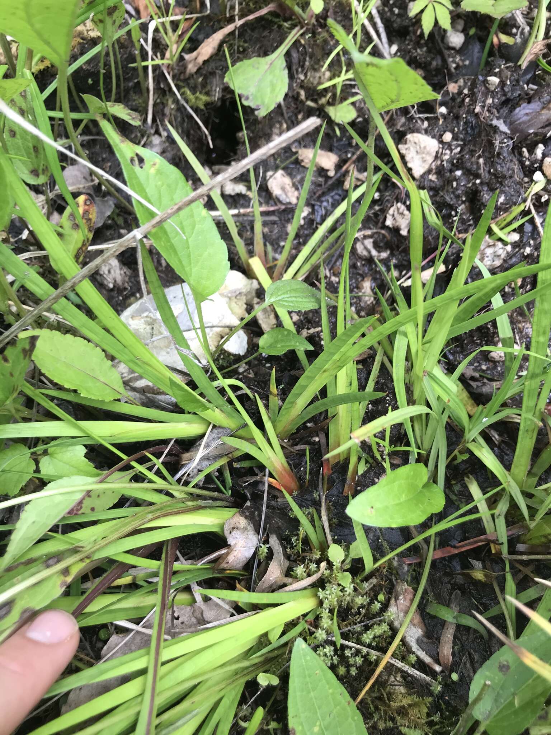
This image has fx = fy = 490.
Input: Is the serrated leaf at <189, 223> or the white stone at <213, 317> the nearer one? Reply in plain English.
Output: The serrated leaf is in front.
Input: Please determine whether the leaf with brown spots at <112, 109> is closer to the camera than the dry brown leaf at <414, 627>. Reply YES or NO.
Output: NO
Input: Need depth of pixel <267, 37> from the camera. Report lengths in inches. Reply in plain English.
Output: I'd estimate 7.1 inches.
